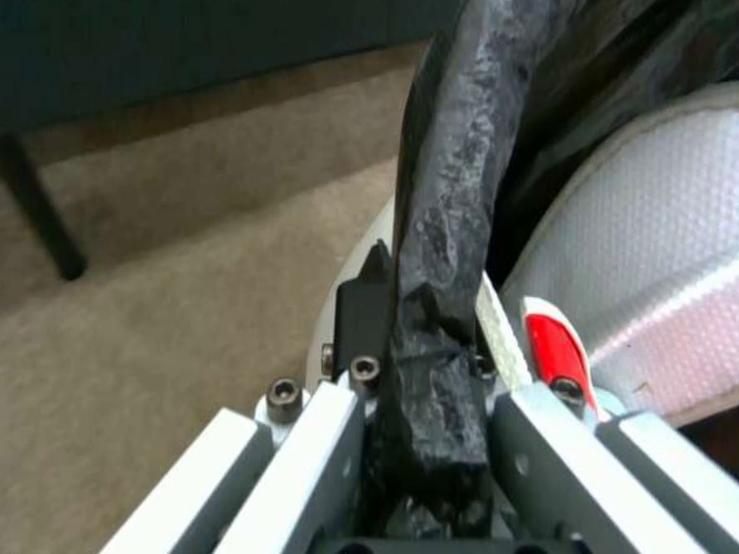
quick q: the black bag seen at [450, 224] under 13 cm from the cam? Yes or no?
Yes.

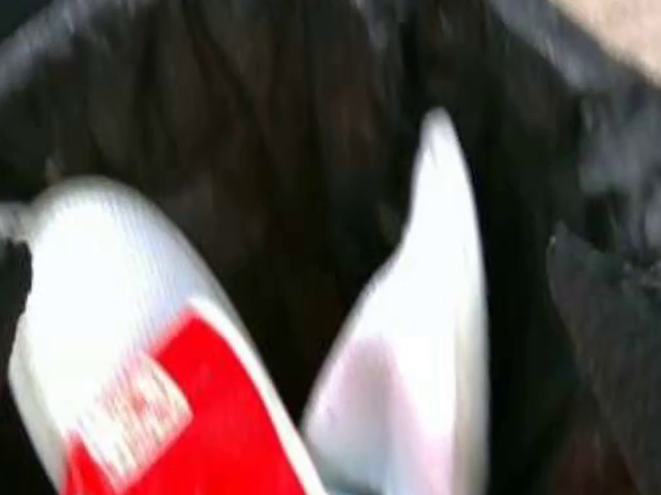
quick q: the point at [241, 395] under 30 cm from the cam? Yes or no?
Yes.

